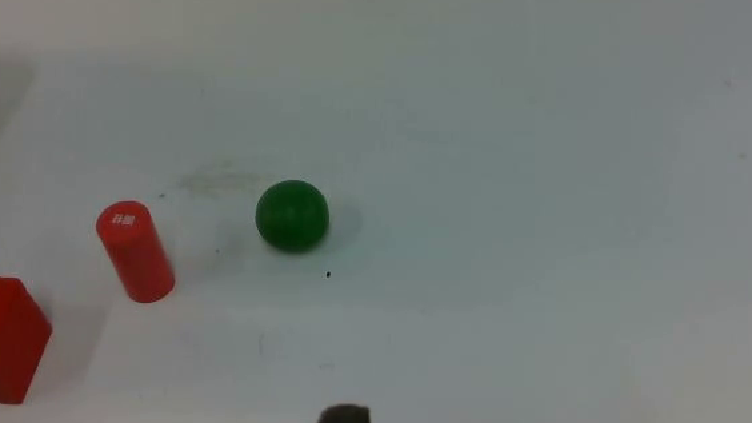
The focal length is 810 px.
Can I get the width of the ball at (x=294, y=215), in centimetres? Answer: Around 4 centimeters
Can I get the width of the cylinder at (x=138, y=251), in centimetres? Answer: Around 3 centimeters
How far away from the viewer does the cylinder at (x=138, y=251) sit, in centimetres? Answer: Around 44 centimeters
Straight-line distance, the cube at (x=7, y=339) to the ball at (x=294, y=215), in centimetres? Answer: Around 16 centimeters
